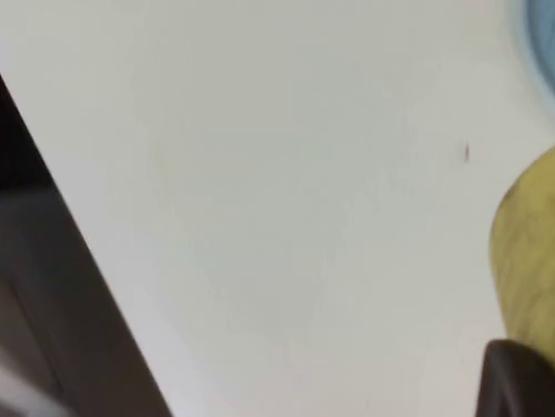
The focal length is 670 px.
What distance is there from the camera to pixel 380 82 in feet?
1.20

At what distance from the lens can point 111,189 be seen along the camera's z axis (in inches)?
15.22

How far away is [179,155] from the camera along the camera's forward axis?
0.38 meters

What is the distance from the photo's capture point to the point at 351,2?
1.227 ft

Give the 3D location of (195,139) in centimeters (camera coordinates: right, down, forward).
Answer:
(-4.6, -3.9, 38.2)

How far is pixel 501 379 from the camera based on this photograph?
0.10 m

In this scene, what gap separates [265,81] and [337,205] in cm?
8.2

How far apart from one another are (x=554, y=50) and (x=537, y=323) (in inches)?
10.61

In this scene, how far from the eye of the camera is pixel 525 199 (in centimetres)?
14.2

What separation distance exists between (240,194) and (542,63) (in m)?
0.17

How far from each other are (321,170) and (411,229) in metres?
0.06

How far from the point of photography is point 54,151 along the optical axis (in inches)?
15.59

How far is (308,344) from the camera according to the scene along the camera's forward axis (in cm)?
34.8

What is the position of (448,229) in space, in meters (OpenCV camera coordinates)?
(0.085, 0.011, 0.336)

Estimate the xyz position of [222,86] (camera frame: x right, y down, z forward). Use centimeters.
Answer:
(-3.1, -6.9, 38.2)

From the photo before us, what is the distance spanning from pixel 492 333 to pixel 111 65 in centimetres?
25.6

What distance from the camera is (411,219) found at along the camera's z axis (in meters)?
0.34

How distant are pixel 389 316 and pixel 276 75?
0.15 meters
